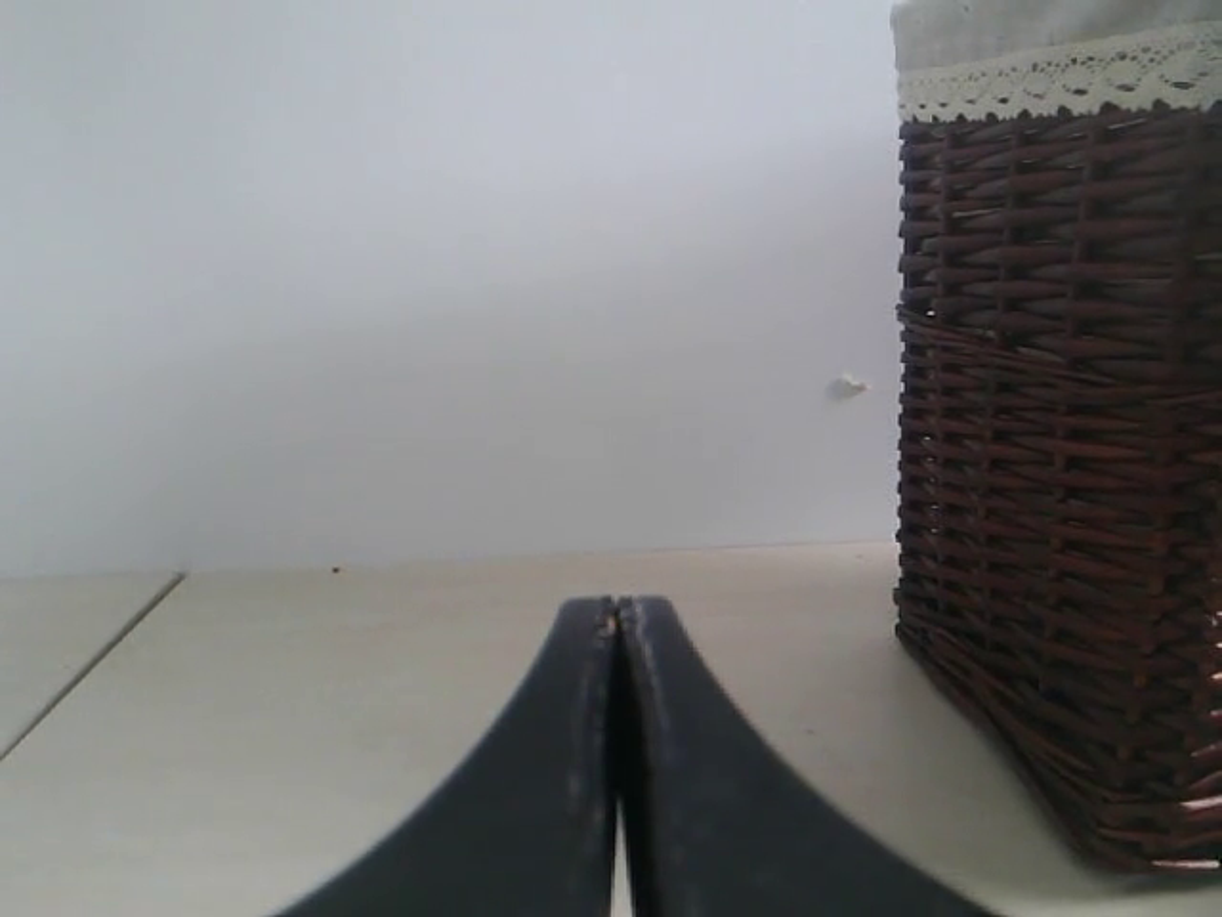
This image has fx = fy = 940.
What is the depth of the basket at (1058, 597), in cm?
38.4
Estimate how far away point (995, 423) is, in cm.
42.0
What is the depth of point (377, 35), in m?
0.61
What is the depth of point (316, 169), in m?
0.64
